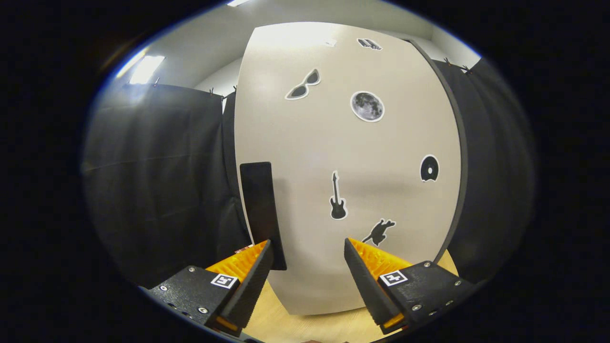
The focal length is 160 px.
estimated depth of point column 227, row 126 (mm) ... 806
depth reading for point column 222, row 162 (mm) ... 850
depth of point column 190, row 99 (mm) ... 638
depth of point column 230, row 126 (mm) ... 787
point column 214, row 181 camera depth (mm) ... 784
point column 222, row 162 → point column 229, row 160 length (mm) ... 96
